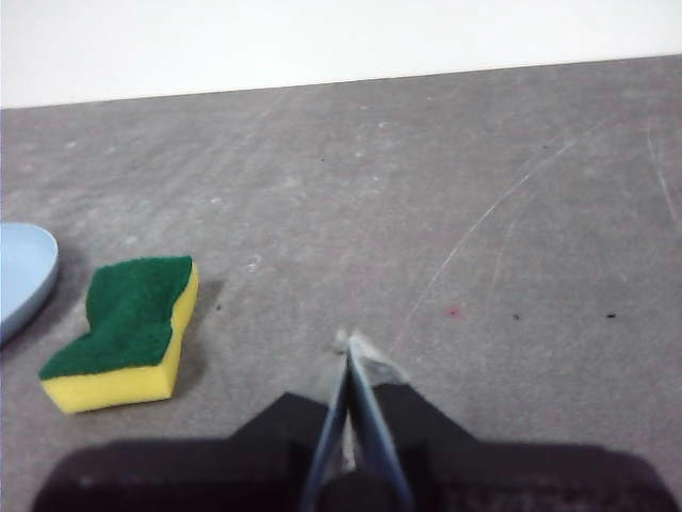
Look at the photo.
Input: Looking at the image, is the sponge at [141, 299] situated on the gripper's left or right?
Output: left
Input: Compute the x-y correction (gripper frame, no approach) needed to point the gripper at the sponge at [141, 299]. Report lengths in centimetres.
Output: left by 12.8 centimeters; down by 6.1 centimeters
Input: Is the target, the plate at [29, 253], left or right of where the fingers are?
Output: left
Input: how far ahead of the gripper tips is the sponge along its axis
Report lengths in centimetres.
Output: 15.2 centimeters
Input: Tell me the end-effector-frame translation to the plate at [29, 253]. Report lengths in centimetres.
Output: left by 26.6 centimeters; down by 7.2 centimeters; forward by 26.1 centimeters
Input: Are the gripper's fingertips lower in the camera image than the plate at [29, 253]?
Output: yes
